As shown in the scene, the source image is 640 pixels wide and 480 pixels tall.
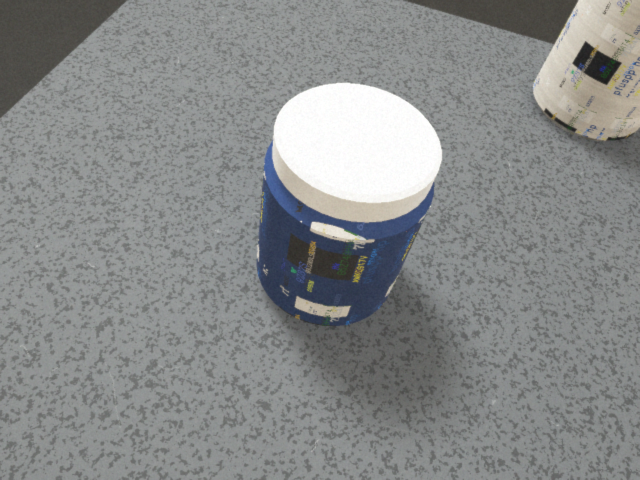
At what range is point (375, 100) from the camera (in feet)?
0.718

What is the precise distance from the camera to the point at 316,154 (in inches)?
7.69

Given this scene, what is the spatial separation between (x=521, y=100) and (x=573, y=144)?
5.1 centimetres

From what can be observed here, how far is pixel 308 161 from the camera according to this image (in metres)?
0.193

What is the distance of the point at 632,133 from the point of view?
1.228ft

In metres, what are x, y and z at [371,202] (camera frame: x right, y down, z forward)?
(0.018, -0.013, 0.188)

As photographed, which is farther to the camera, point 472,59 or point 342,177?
point 472,59

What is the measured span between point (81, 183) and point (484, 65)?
30.2 cm

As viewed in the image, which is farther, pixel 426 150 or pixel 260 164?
pixel 260 164

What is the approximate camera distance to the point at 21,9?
5.641ft

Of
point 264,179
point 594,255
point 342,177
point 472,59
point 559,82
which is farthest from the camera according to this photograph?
point 472,59

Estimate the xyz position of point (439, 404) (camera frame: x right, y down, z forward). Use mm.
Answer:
(54, 75, 244)

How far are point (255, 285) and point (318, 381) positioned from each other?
0.058 m

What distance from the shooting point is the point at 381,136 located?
20.6cm

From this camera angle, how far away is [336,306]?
0.785ft

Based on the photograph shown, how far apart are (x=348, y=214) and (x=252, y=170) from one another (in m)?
0.136

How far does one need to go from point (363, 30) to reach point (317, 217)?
0.273 metres

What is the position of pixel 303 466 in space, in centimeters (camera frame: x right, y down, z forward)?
(-0.7, 9.3, 22.0)

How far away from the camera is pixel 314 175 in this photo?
0.189 meters

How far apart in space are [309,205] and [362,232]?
2.2 cm

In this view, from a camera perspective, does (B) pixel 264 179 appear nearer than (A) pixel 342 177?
No

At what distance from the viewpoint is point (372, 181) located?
0.191m

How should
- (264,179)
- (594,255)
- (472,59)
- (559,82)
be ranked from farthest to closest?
1. (472,59)
2. (559,82)
3. (594,255)
4. (264,179)
